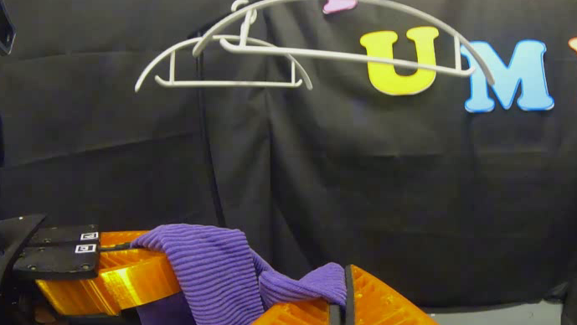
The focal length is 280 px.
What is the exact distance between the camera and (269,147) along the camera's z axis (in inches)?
50.57

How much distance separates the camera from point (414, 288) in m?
1.034

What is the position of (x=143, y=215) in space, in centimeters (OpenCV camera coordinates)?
(-56.5, 23.5, 91.1)

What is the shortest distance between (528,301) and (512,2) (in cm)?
158.2

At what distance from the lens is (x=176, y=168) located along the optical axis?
3.346 ft

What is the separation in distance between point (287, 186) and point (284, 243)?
1.079 feet

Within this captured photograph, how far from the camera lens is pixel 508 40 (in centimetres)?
65.0

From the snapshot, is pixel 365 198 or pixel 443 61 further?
pixel 365 198

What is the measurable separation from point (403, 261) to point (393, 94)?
817 mm

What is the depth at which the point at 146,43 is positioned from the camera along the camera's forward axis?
2.887ft

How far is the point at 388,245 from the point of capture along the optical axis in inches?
41.40

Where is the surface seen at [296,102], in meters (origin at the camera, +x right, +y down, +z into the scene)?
(0.030, -0.313, 1.223)

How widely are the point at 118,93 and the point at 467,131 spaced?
1.311 metres

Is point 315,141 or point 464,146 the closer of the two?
point 464,146

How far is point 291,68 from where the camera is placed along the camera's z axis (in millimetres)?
1200

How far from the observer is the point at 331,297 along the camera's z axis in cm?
10.5

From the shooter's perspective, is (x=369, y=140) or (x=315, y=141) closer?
(x=369, y=140)

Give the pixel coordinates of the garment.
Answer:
[224, 275]
